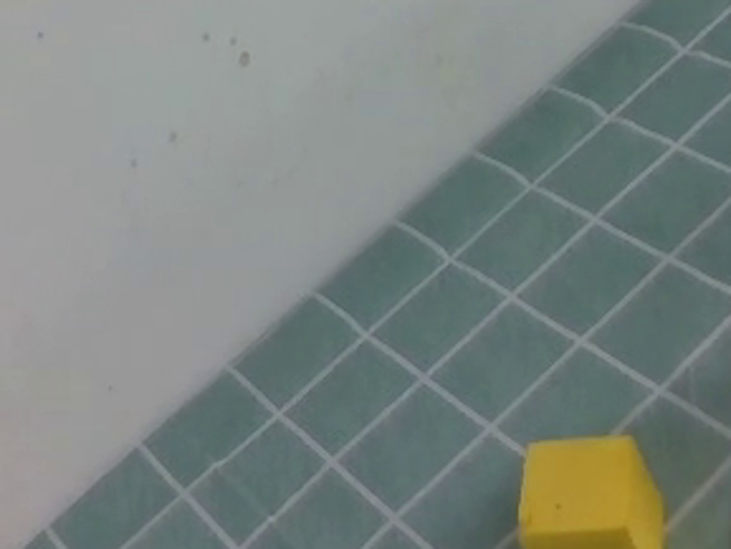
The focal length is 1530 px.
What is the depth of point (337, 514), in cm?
57.3
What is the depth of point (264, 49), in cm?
63.5
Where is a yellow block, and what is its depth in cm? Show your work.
Location: (590, 502)
Endpoints: (519, 516), (661, 516)
Size in pixels = 661 − 519 = 142 px
Physical size ≈ 4.7 cm
Depth = focal length × physical size / size in pixels = 1530 × 4.7 / 142 = 50.6 cm
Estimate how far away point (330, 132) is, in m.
0.665
